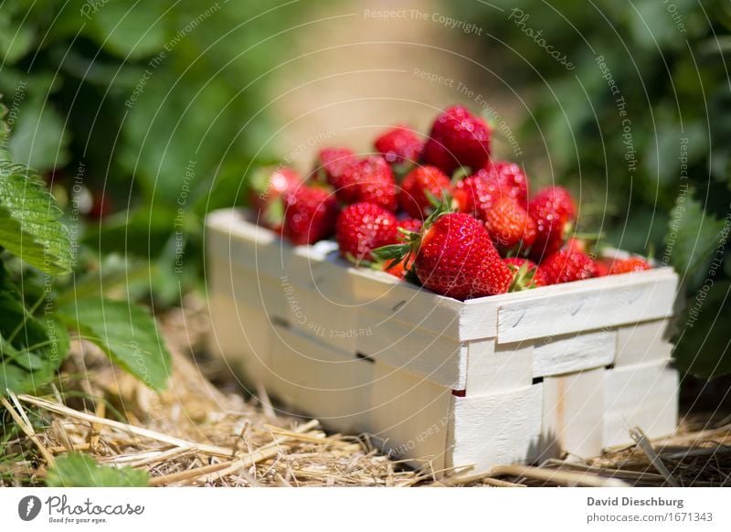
what is distance of the green plant leaf at (x=121, y=336) to the camera
Measure in centimeters. Return JSON.
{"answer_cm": 58.0}

Are the camera and the wooden plank at (x=588, y=305) separated by more than 100 cm? Return JSON.
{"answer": false}

Compute the depth of the spot at (x=321, y=270) in camera coordinates. Measure in centimeters. Return JSON.
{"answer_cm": 58.0}

Find the depth of the white wooden crate. Measure in centimeters. Return JSON.
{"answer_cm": 52.0}

What's the range from the camera to the pile of strawberries, in centimeters? Return JSON.
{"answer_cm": 52.3}

